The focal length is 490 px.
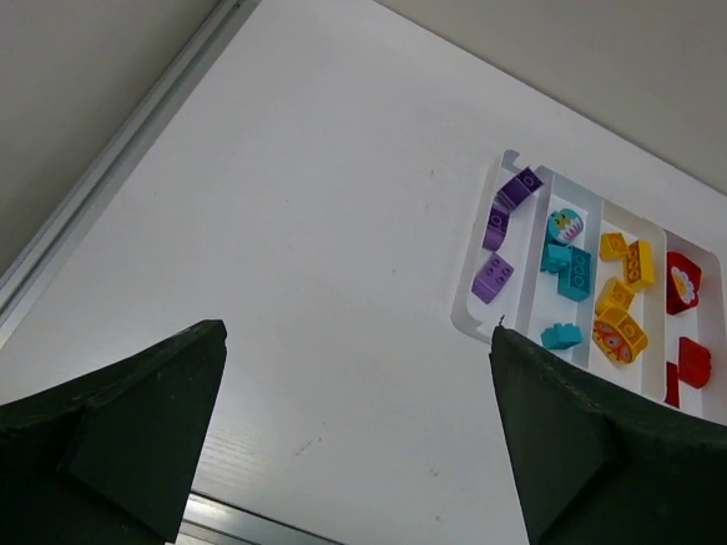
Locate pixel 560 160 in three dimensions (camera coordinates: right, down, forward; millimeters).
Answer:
(293, -167, 720)

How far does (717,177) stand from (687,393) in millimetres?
418

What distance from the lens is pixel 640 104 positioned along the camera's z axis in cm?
74.3

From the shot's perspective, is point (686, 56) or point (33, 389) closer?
point (33, 389)

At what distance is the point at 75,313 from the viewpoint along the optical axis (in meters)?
0.428

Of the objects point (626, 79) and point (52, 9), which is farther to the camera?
point (626, 79)

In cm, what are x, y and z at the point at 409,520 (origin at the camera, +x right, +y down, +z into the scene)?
(4.2, 22.6, 43.9)

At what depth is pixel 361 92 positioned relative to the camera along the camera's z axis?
2.130ft

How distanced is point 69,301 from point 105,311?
0.031m

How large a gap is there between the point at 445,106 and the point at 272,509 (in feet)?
1.807

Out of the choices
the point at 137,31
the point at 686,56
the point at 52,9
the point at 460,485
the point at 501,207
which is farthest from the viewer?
the point at 686,56

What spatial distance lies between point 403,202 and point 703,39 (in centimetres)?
46.6

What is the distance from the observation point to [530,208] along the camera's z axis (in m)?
0.653

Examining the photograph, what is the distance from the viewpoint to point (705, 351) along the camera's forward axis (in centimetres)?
61.9

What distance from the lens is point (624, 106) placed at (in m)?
0.755

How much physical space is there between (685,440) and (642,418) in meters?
0.016

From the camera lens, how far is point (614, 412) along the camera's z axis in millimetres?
80

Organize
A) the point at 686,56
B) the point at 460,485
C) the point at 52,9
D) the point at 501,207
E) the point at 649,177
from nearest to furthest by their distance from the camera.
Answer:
the point at 52,9
the point at 460,485
the point at 501,207
the point at 686,56
the point at 649,177

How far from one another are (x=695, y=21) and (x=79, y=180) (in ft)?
2.515

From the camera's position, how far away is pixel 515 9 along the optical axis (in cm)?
68.7

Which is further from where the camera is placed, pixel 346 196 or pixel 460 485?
pixel 346 196

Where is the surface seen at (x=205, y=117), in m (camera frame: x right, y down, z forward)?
(-0.178, -0.174, 0.556)

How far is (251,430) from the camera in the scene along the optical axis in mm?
431
